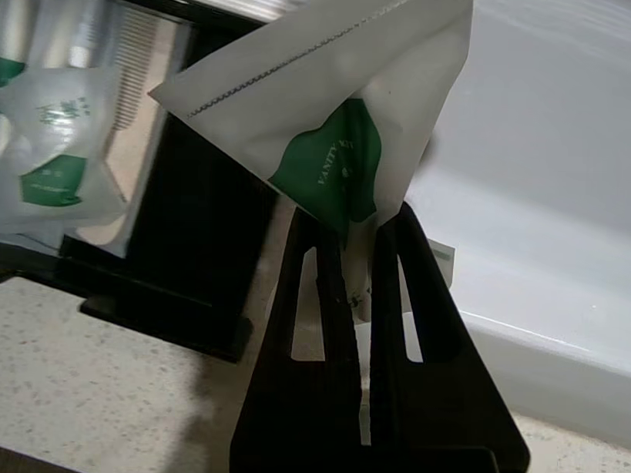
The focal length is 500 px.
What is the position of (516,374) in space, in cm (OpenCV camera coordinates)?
(14.1, 9.7, 35.3)

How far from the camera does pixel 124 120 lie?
0.26 metres

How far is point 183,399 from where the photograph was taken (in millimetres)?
310

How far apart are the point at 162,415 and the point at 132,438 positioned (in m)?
0.03

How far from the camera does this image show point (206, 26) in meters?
0.24

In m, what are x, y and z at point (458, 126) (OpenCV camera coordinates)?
(0.108, -0.083, 0.377)

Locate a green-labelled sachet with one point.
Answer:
(336, 105)

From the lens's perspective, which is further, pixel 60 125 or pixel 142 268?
pixel 142 268

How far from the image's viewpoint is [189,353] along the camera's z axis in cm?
30.4

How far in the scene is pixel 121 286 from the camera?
284 mm

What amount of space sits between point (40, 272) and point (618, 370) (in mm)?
431

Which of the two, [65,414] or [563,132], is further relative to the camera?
[563,132]

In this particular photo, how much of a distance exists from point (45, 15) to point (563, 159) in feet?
1.15

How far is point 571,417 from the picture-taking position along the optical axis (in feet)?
1.02

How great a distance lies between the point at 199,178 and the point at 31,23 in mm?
111

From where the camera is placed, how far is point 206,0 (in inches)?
8.13

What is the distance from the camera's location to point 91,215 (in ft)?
0.87

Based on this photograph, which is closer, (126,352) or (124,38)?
(124,38)
